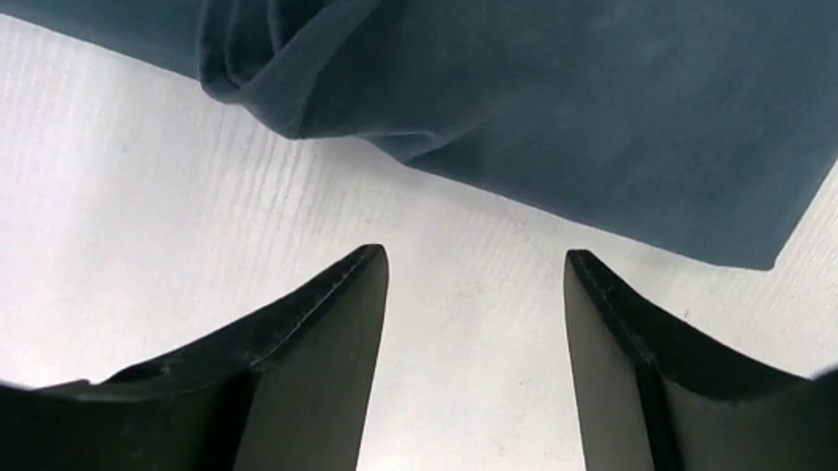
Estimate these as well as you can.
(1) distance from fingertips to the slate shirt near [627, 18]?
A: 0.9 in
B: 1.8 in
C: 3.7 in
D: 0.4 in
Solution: C
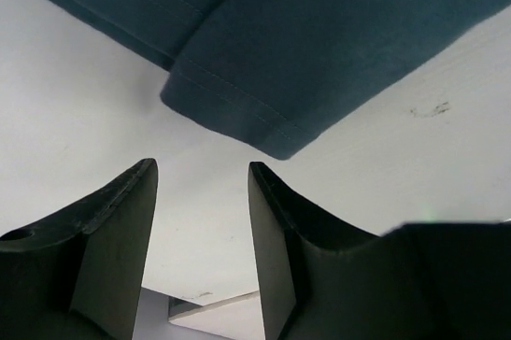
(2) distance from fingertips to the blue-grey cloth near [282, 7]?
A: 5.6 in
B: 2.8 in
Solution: B
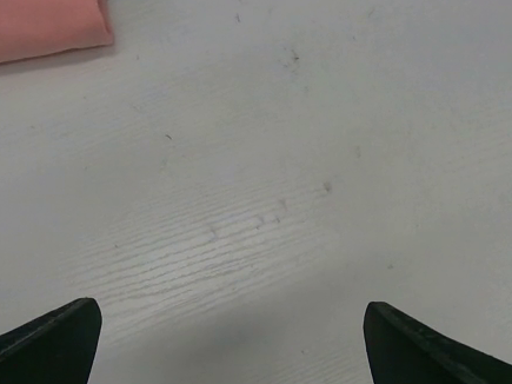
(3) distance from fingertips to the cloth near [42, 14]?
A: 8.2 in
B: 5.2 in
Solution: A
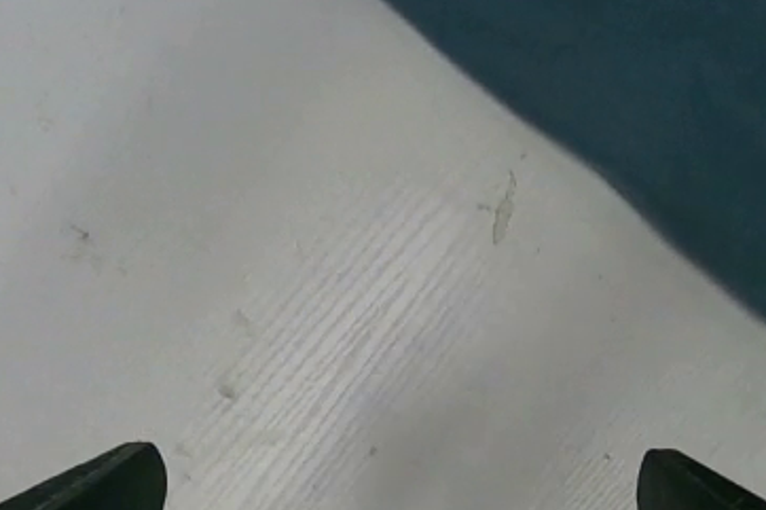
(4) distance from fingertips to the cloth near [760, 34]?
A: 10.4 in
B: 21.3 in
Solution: A
